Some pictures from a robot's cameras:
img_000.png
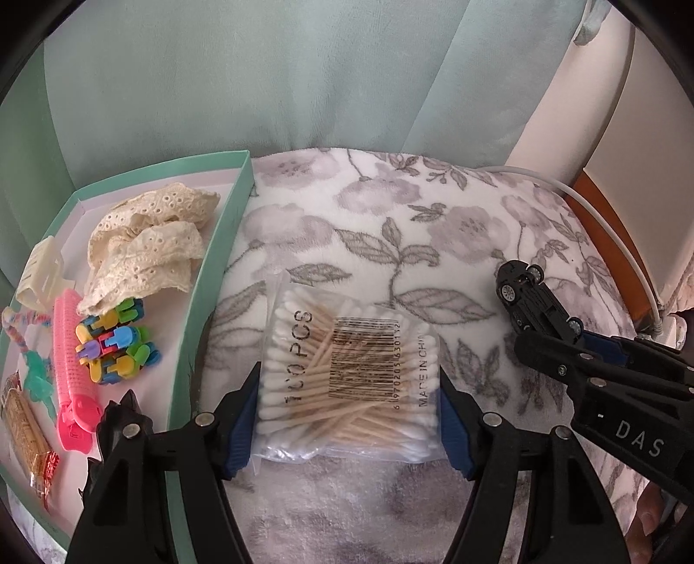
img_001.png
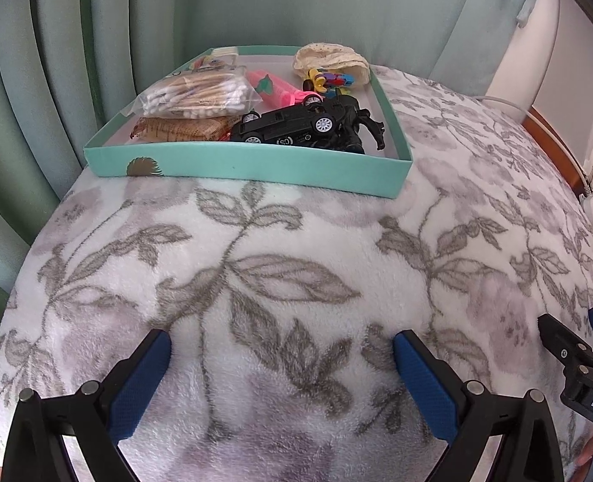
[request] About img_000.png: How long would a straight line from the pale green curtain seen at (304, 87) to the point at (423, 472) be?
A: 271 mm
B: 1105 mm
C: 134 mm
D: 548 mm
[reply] A
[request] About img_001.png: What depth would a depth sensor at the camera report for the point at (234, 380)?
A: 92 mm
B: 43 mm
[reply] A
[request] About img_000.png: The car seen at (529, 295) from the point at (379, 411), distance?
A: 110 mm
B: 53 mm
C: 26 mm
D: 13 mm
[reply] A
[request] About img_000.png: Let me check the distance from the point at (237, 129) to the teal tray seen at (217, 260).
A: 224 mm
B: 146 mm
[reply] B
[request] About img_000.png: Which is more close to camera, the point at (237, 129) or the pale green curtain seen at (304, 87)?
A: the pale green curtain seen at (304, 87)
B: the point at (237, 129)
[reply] A
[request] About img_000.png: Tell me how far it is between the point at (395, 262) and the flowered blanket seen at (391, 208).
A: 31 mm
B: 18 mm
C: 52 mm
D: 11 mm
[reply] C
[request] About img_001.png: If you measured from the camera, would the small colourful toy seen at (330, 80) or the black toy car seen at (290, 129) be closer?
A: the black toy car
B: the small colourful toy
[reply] A
